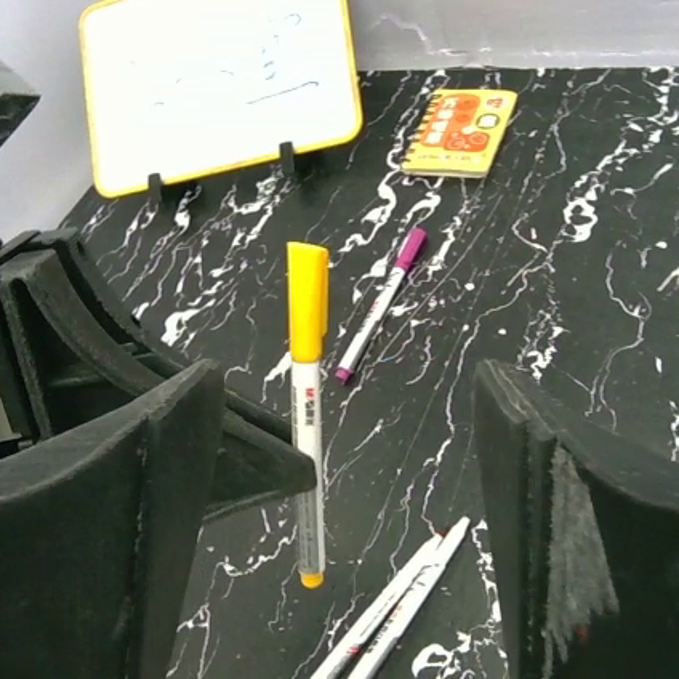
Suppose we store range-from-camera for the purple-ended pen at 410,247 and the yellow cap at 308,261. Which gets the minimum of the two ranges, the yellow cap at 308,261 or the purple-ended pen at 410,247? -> the yellow cap
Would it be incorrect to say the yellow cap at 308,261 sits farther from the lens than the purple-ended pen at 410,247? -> yes
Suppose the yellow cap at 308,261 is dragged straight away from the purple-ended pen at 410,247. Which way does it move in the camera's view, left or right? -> left
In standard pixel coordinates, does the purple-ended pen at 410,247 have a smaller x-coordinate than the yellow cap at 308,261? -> no
